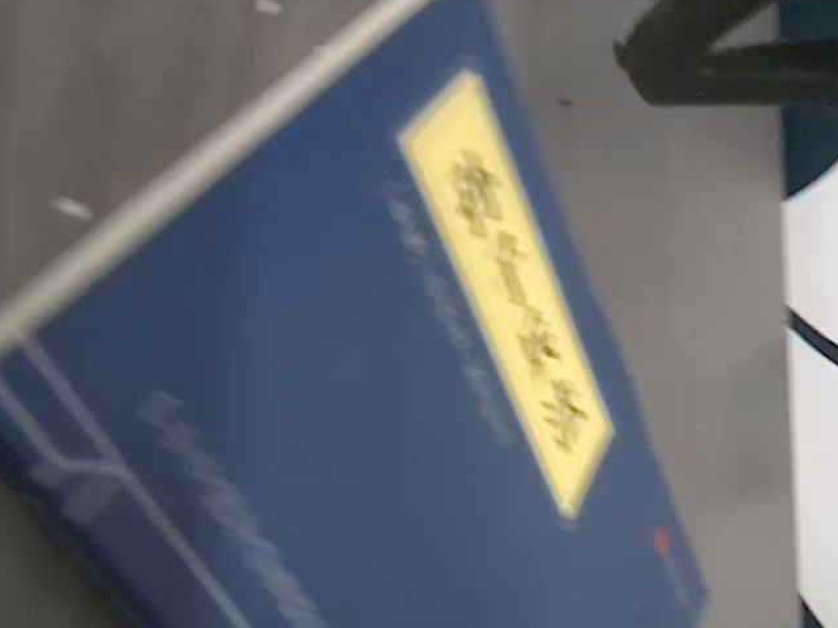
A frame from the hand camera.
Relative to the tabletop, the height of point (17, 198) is 0 in.
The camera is 4 in above the tabletop.
